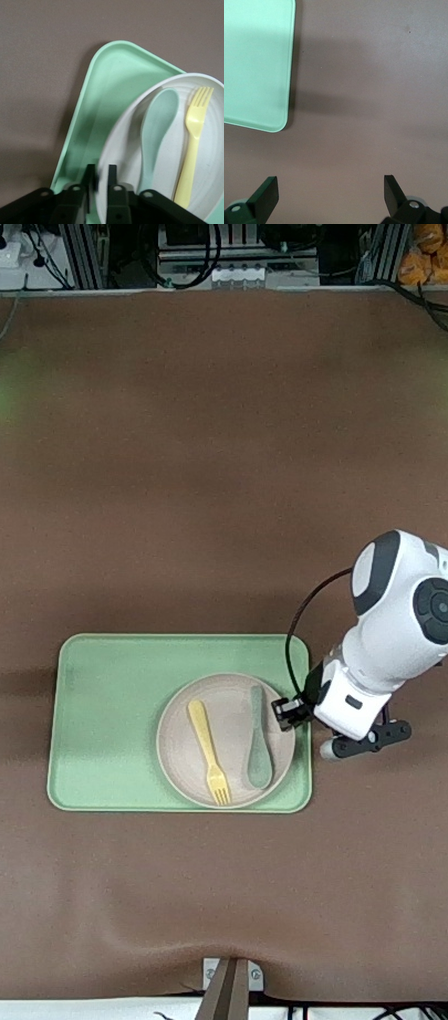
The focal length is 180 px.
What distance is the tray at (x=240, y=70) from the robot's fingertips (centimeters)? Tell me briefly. Looks like 27.9 centimetres.
